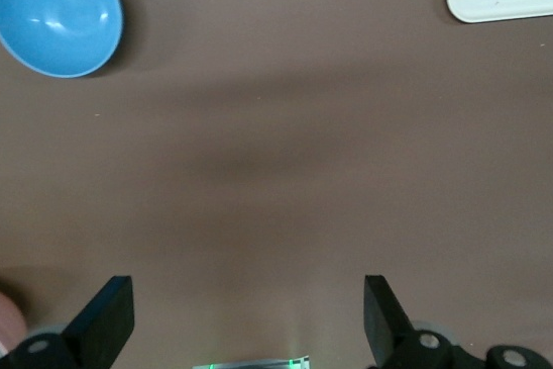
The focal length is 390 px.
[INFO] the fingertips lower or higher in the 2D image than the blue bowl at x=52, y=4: lower
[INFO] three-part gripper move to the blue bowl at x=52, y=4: 24 centimetres to the left, 19 centimetres up, 29 centimetres forward
